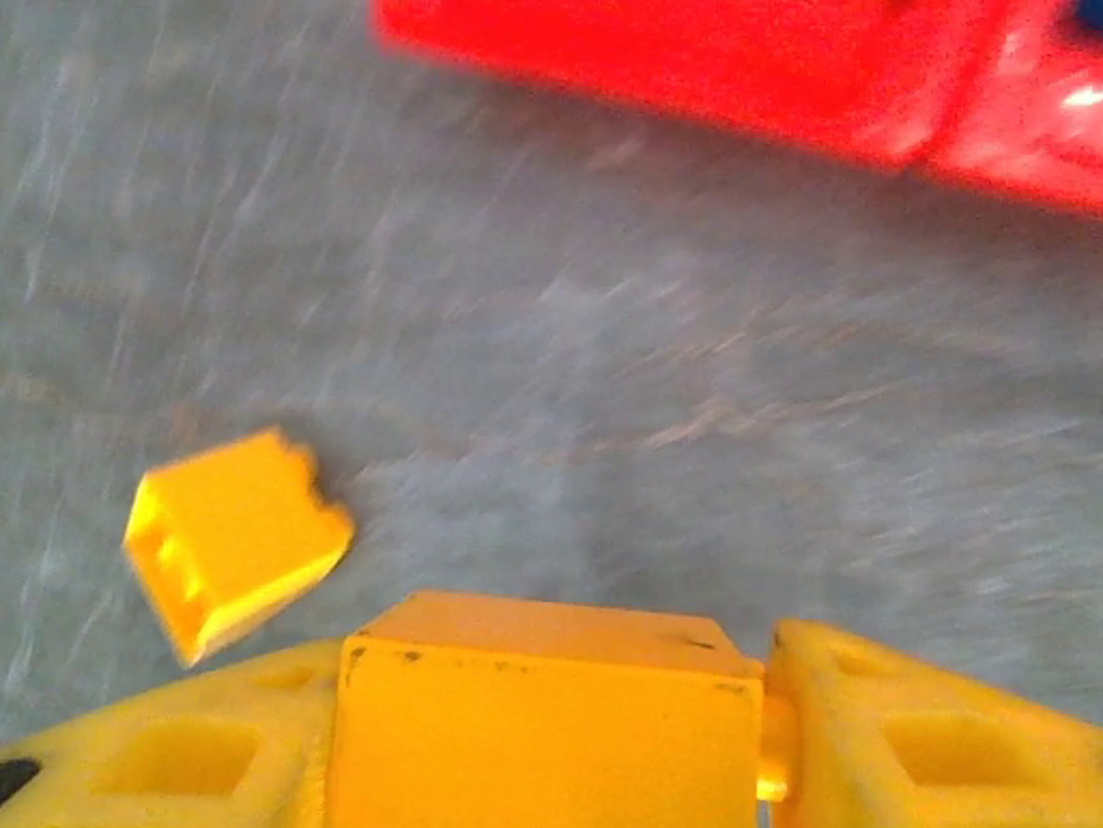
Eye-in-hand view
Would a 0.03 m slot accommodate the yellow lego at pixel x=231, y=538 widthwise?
Nope
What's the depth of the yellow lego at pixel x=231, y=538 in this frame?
The camera is 164 mm from the yellow lego at pixel x=231, y=538.
